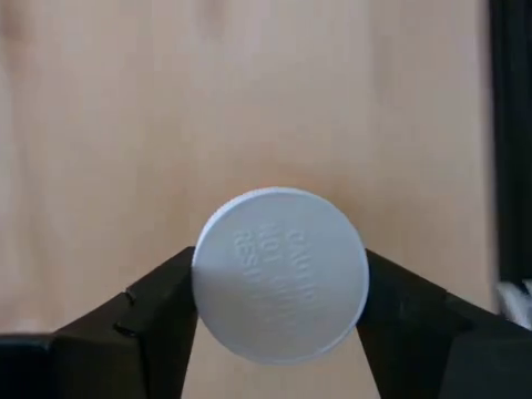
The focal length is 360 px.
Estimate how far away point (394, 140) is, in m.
0.173
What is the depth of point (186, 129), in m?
0.174
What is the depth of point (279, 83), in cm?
17.1
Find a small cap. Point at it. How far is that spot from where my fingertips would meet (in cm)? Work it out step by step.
Where the fingertips would meet: at (278, 265), depth ≈ 11.0 cm
Small cap: at (280, 262), depth ≈ 8.7 cm
Ahead = object depth − fingertip depth = 8.7 − 11.0 = -2.3 cm
Right of the fingertips ≈ -0.1 cm
Down from the fingertips ≈ -0.5 cm
Distance = √(ahead² + right² + down²) = √((-2.3)² + (-0.1)² + (-0.5)²) = 2.4 cm
